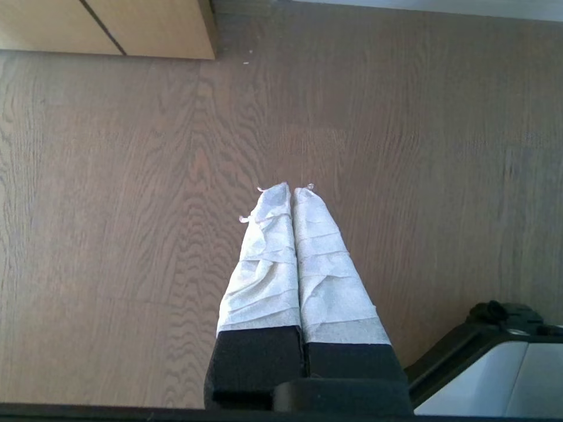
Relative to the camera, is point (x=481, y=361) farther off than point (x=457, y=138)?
No
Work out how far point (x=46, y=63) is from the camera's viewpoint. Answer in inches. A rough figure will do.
27 inches
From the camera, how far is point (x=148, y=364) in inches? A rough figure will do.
25 inches
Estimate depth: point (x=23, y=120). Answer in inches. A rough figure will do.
26 inches
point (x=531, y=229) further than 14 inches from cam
Yes
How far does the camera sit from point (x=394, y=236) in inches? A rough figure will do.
27 inches
